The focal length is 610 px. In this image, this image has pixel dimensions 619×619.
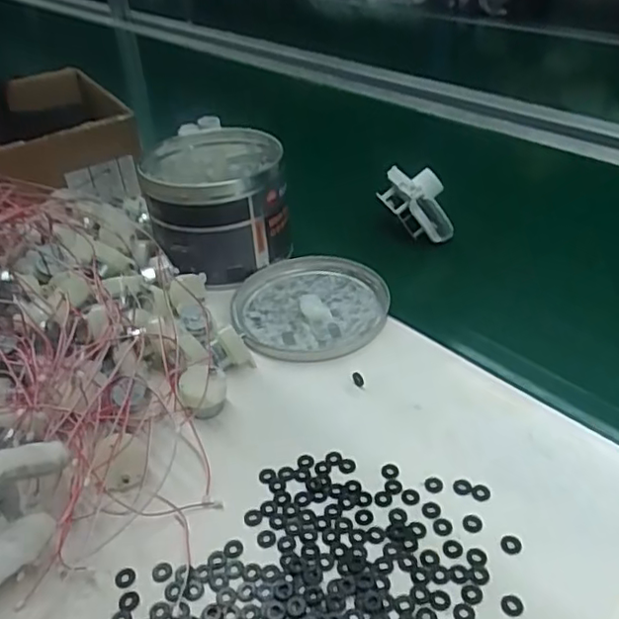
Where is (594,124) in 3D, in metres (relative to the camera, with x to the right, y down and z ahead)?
(0.387, -0.252, 0.835)

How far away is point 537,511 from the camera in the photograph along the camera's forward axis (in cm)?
35.3

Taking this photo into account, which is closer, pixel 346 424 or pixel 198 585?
pixel 198 585

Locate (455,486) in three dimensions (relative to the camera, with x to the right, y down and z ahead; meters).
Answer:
(0.087, 0.106, 0.368)

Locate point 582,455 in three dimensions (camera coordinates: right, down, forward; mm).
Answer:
(170, 90, 381)

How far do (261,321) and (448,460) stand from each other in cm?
19.5

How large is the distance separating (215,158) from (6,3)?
173.6 cm

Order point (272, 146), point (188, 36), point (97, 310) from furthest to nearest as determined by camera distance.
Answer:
point (188, 36) → point (272, 146) → point (97, 310)

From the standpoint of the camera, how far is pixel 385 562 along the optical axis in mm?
332

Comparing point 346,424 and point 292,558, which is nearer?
point 292,558

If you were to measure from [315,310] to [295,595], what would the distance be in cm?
24.2

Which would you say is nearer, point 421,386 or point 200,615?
point 200,615

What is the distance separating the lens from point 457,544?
0.34m

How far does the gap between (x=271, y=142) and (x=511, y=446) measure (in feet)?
1.09

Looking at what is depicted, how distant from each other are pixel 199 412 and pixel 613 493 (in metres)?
0.26

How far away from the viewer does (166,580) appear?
13.02 inches

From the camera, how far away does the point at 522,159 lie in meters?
0.83

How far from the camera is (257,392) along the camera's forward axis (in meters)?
0.45

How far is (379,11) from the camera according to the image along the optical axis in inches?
63.68

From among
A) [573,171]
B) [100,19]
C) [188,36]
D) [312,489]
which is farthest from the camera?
[100,19]

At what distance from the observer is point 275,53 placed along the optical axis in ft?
3.91

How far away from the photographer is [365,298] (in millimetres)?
526

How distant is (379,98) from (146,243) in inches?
23.87
